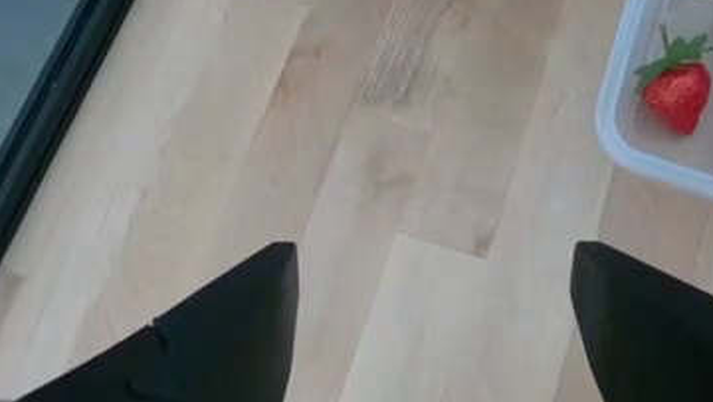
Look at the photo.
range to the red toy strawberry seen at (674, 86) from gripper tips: 0.239 metres.
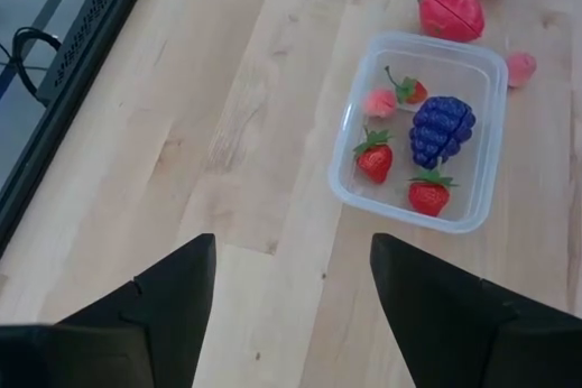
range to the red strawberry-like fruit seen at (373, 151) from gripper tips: 0.232 metres.
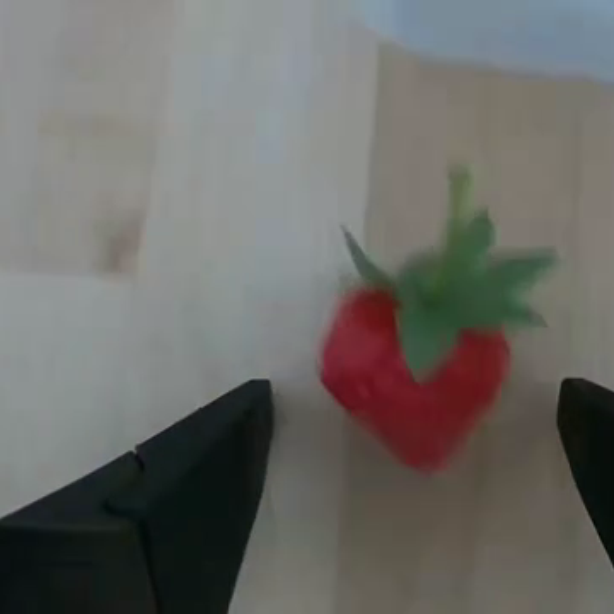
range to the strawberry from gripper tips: 0.027 metres.
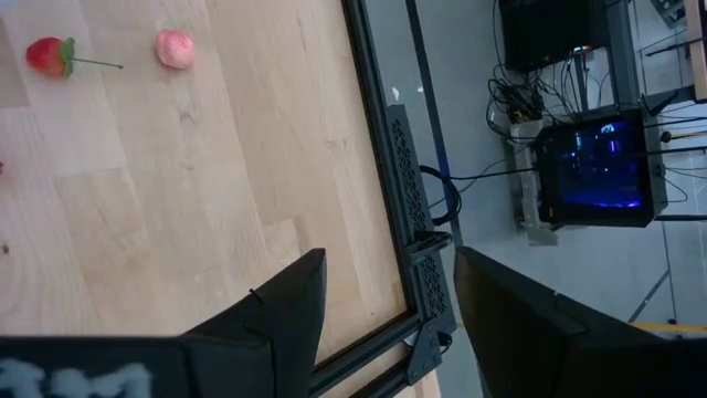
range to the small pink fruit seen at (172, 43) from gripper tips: 0.274 metres.
